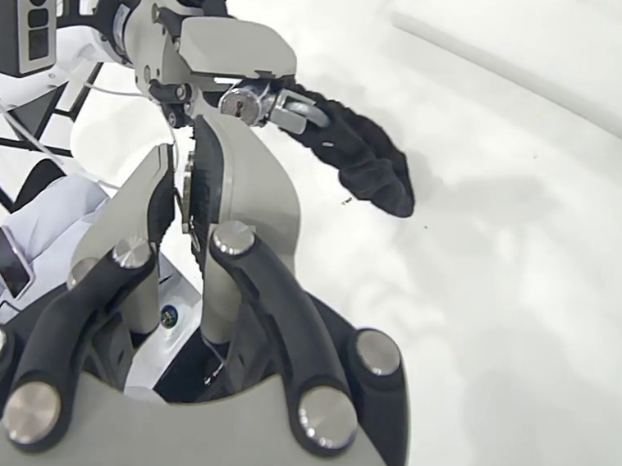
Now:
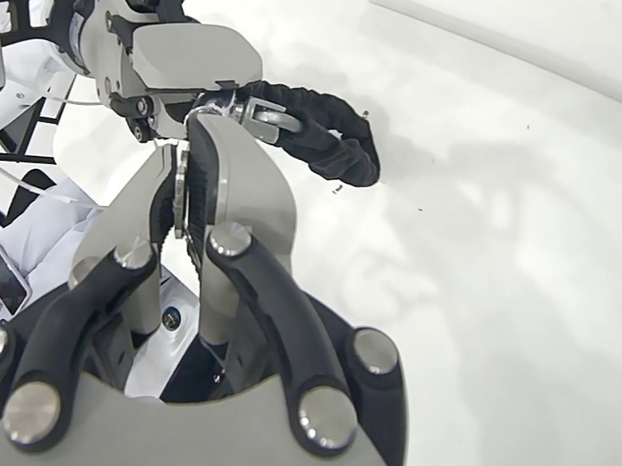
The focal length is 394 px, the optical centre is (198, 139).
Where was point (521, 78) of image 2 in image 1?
[533, 109]
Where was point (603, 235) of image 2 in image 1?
[600, 266]
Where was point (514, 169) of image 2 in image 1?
[519, 195]
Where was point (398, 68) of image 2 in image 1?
[415, 90]
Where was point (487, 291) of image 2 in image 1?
[484, 310]
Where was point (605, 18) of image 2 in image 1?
[617, 59]
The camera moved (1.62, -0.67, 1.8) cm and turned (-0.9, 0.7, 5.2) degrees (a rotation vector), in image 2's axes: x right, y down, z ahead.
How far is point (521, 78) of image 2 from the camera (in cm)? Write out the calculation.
Same point in image 1: (533, 109)
Lens distortion: too large to triangulate
Depth ≈ 33.2 cm
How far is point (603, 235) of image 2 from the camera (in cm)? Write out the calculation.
Same point in image 1: (600, 266)
Lens distortion: too large to triangulate
Depth ≈ 28.7 cm
